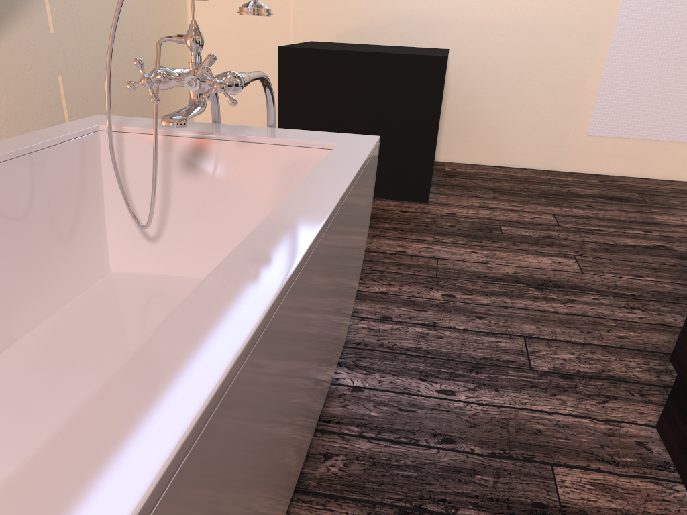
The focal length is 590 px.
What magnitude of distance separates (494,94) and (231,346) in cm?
393

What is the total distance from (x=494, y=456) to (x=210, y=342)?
107cm

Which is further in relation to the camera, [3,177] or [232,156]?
[232,156]

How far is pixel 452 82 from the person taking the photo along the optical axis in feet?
13.4

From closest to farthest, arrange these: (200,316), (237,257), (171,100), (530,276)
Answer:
(200,316), (237,257), (530,276), (171,100)

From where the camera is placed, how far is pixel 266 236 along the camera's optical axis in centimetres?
83

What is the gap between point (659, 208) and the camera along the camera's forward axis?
11.3 feet

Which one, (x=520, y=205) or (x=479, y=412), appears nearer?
(x=479, y=412)

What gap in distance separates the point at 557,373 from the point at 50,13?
2716 millimetres

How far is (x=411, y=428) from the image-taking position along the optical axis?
4.98 feet

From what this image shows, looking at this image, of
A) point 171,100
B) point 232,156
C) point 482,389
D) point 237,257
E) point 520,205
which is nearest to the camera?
point 237,257

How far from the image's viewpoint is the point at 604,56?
386 cm

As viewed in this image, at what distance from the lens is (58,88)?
2886 millimetres

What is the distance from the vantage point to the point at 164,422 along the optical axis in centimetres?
46

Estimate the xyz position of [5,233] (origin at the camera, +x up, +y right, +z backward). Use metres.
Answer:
(0.10, -0.70, -1.23)

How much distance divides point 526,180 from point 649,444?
106 inches

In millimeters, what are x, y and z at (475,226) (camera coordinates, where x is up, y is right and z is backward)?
(273, 663, -2991)

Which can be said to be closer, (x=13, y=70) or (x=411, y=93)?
(x=13, y=70)

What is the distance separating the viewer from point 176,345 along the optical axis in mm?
558

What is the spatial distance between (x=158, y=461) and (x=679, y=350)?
1.37m

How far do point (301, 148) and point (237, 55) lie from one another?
313 cm

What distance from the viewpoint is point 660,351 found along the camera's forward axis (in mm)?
1925

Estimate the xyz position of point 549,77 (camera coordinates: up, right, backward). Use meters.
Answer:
(1.36, 1.38, -3.97)
